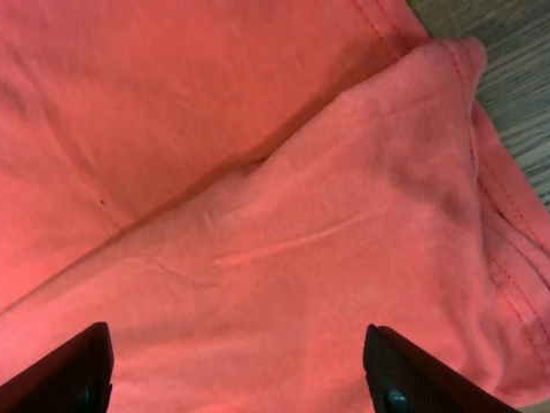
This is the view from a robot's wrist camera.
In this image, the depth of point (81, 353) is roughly 0.073 m.
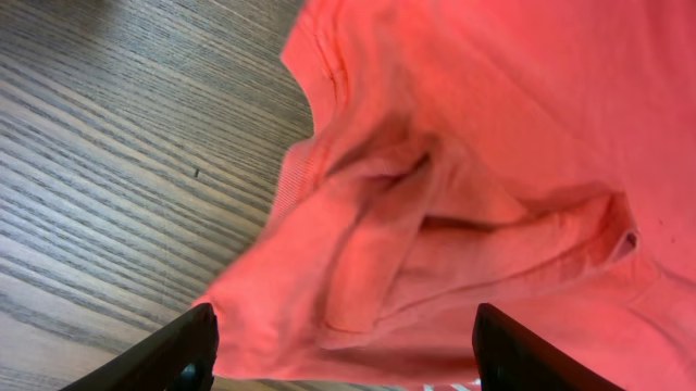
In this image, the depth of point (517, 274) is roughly 0.198 m.
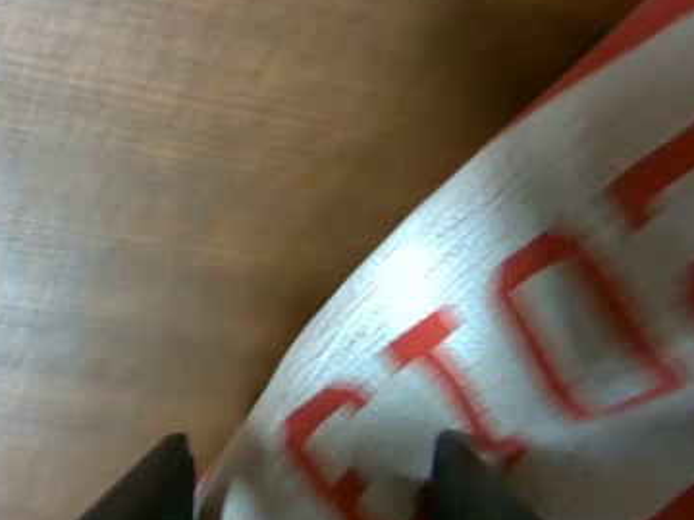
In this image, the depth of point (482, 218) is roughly 0.087 m.
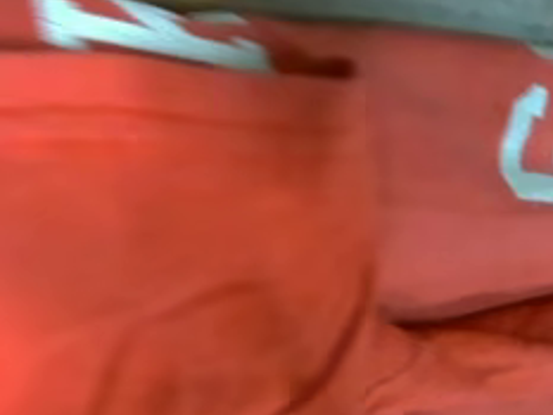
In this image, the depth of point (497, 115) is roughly 0.187 m.
